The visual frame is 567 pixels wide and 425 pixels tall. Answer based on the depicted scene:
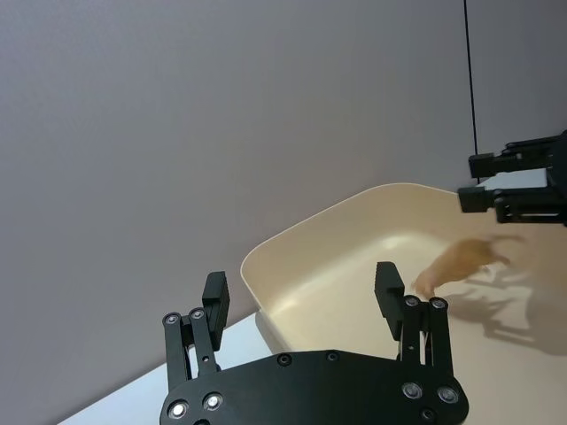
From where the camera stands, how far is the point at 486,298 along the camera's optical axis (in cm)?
34.0

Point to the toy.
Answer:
(461,262)

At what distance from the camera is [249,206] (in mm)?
383

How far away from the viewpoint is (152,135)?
314 mm

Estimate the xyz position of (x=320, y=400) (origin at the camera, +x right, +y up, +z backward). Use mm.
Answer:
(12, -58, -108)

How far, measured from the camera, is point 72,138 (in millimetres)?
284

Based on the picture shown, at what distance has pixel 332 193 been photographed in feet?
1.42

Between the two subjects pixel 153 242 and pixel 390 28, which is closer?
pixel 153 242

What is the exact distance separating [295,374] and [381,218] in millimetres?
366

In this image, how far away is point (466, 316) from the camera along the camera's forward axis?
1.073 ft

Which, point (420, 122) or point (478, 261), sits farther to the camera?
point (420, 122)

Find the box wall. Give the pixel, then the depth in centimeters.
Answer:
[292,257], 40.7 centimeters

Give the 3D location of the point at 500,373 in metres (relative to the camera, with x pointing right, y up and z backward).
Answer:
(0.172, -0.126, -0.273)

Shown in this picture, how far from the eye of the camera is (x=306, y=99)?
0.38 meters

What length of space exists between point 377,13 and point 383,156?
0.17m

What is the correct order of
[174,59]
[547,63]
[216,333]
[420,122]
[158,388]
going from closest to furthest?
[216,333] → [174,59] → [158,388] → [420,122] → [547,63]

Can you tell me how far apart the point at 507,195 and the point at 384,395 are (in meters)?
0.18

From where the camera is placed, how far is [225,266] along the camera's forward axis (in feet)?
1.28

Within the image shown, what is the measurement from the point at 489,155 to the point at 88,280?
37.6 centimetres
